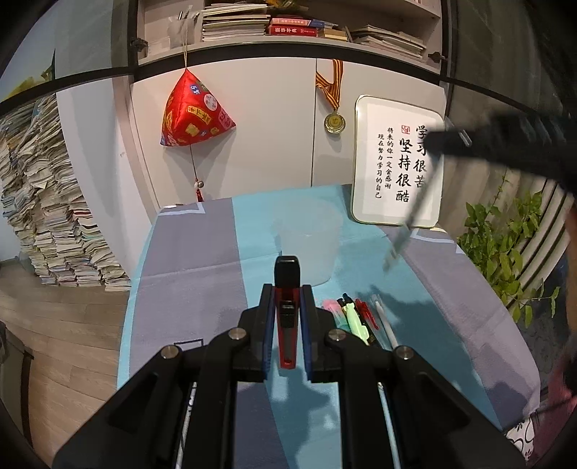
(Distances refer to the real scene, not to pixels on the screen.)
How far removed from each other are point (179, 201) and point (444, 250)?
73.5 centimetres

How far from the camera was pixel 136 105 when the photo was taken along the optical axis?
41.9 cm

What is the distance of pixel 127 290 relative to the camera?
843 mm

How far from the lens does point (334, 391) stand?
183 millimetres

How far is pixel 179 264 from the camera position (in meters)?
0.313

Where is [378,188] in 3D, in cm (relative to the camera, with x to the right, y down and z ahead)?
(16.1, -8.5, 37.2)

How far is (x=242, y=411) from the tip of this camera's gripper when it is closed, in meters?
0.153

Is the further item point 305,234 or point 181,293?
point 181,293

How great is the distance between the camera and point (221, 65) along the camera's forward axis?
423 mm

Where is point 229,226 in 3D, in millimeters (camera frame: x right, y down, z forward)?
(-107, -16, 385)

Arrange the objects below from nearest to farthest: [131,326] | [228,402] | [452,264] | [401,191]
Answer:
[228,402]
[131,326]
[452,264]
[401,191]

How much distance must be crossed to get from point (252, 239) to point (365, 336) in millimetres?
231

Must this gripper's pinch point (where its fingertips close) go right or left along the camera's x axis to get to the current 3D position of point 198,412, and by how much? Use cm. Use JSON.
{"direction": "left", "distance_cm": 2.4}

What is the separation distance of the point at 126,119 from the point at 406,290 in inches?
29.41

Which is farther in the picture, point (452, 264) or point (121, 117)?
point (121, 117)

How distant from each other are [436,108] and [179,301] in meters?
0.953

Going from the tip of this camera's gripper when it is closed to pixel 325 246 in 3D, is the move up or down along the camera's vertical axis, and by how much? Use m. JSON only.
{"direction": "up", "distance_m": 0.022}

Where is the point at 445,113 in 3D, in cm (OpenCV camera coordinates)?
(63.2, -49.5, 62.8)

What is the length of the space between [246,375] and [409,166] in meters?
0.415

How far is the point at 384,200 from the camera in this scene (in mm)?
377

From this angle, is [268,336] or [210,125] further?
[210,125]

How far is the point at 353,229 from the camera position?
1.252 feet

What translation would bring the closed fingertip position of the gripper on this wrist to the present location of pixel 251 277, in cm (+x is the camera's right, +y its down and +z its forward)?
(-5.3, 2.4, 16.9)

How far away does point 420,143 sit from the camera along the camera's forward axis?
340 mm

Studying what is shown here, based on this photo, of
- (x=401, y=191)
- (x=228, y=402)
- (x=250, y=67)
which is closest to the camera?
(x=228, y=402)

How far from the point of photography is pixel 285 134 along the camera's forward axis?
1.937 ft

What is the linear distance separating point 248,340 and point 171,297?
24.4 centimetres
